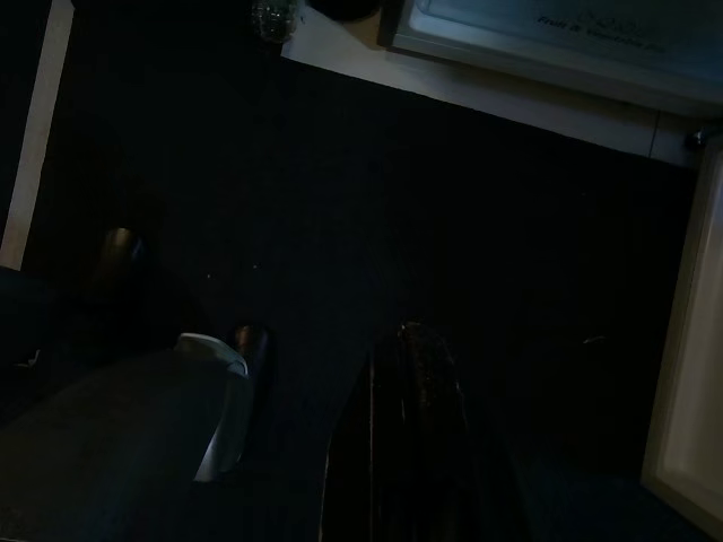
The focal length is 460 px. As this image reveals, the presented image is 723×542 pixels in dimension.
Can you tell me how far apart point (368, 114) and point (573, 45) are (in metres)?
0.265

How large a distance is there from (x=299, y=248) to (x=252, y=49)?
0.910 feet

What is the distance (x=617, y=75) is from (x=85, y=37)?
2.307ft

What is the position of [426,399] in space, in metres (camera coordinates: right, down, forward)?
(0.011, 0.022, 0.075)

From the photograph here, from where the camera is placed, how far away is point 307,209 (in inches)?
24.05

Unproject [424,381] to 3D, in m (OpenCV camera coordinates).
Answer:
(0.011, 0.020, 0.079)

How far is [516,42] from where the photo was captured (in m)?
0.555

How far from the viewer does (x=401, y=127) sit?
0.613 meters

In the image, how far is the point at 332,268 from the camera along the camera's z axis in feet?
2.011

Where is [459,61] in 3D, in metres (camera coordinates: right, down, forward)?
(0.134, -0.275, 0.598)

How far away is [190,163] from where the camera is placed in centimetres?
60.6

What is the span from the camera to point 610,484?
601 mm

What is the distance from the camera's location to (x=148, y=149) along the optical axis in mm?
605

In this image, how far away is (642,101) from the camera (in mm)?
600

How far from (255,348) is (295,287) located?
0.312 ft

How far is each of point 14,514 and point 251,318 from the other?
1.561 feet

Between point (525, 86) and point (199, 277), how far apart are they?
0.512 meters

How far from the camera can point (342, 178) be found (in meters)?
0.612
